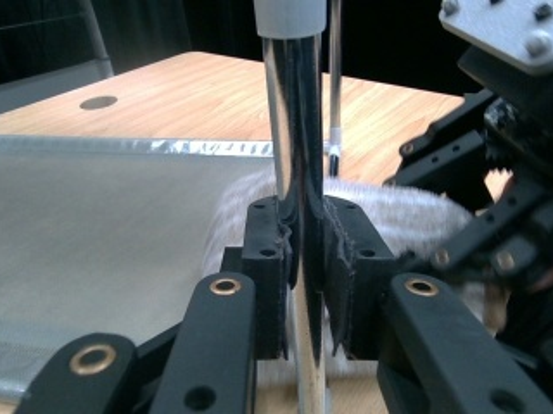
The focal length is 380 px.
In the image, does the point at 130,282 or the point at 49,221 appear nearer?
the point at 130,282

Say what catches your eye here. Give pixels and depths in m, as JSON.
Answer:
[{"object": "shiny upright post", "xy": [296, 173], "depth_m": 0.088}]

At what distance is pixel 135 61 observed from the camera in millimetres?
1849

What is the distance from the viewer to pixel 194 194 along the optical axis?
32.1cm

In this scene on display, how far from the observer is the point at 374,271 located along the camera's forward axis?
0.255 ft

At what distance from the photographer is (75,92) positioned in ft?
1.80

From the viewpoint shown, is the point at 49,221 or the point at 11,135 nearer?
the point at 49,221

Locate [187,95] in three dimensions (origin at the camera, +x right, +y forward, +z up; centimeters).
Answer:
(-12.3, 51.4, 15.4)

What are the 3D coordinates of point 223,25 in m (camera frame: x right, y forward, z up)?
(-0.199, 1.402, 0.687)

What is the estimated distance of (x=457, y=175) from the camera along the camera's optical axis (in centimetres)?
17.8

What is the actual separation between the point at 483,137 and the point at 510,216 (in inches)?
1.85

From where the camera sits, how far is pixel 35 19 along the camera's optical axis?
1.51 meters

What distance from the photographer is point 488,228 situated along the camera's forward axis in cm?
14.5

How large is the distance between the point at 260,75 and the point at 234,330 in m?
0.56

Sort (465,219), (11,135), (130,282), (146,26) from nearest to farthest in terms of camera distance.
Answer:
(465,219)
(130,282)
(11,135)
(146,26)

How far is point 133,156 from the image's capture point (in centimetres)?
38.0

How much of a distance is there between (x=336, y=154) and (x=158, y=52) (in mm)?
1931

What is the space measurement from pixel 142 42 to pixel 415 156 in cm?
200.4
